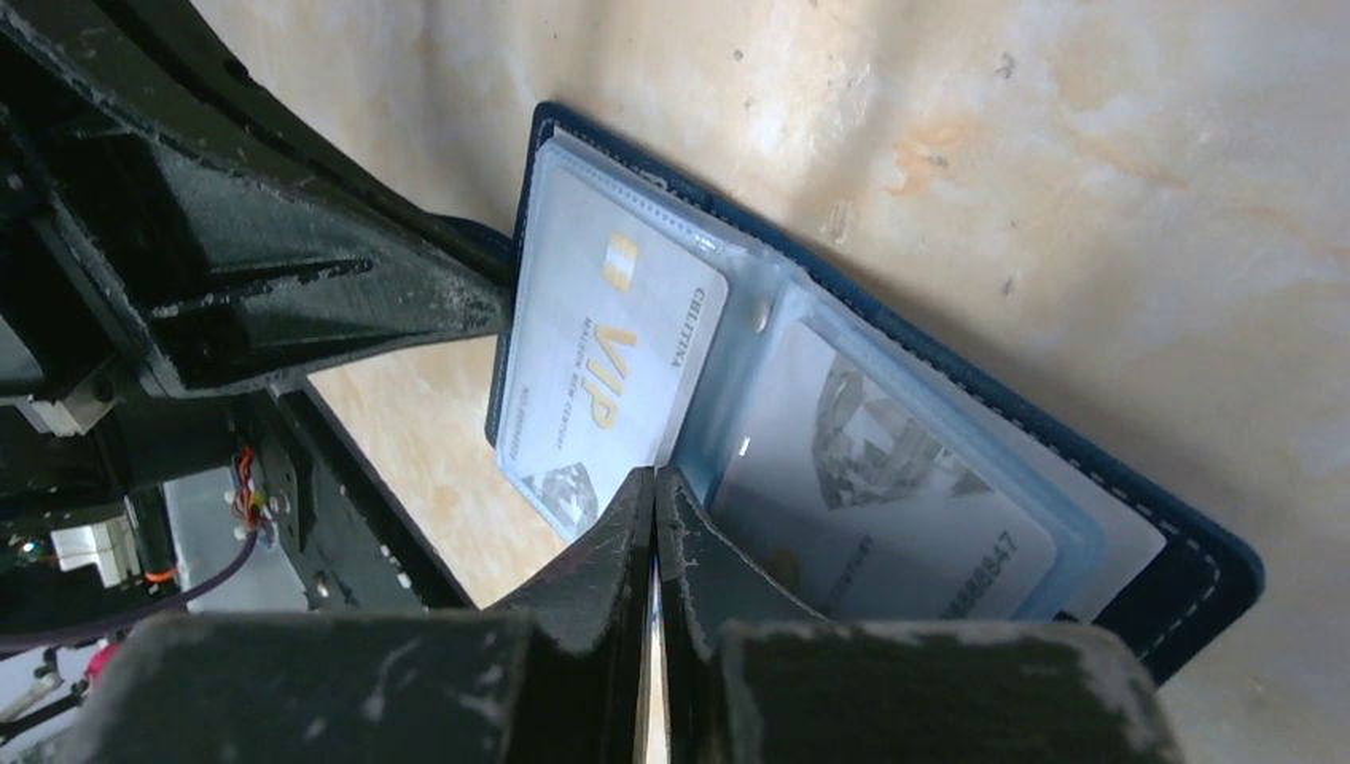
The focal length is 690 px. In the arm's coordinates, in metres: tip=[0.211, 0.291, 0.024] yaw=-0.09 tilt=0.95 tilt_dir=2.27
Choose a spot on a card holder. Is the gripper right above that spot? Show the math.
Card holder: pixel (1150, 573)
Going straight down, the gripper lands at: (693, 467)
Error right in the image ≈ 0.089 m
Error up in the image ≈ 0.009 m (measured parallel to the ground, though from here the point appears below the landing spot)
Image right, in the arm's axes = (cos(yaw), sin(yaw)) = (cos(-0.09), sin(-0.09)) = (0.996, -0.090)
Image up, in the arm's axes = (-sin(yaw), cos(yaw)) = (0.090, 0.996)
Move = error right × image right + error up × image up = 0.089 × (0.996, -0.090) + 0.009 × (0.090, 0.996) = (0.089, 0.001) m
Target = tip + move = (0.211, 0.291) + (0.089, 0.001) = (0.300, 0.292) m
Length of the move = √(0.089² + 0.001²) = 0.089 m
Lined up (within 0.02 m)? 0.089 ≥ 0.02, so no
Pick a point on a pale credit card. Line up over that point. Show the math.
Pale credit card: pixel (621, 298)
Going straight down, the gripper lands at: (693, 467)
Error right in the image ≈ -0.010 m
Error up in the image ≈ 0.038 m
Image right, in the arm's axes = (cos(yaw), sin(yaw)) = (cos(-0.09), sin(-0.09)) = (0.996, -0.090)
Image up, in the arm's axes = (-sin(yaw), cos(yaw)) = (0.090, 0.996)
Move = error right × image right + error up × image up = -0.010 × (0.996, -0.090) + 0.038 × (0.090, 0.996) = (-0.007, 0.039) m
Target = tip + move = (0.211, 0.291) + (-0.007, 0.039) = (0.204, 0.330) m
Length of the move = √((-0.007)² + 0.039²) = 0.040 m
Already lined up (within 0.02 m)? 0.040 ≥ 0.02, so no
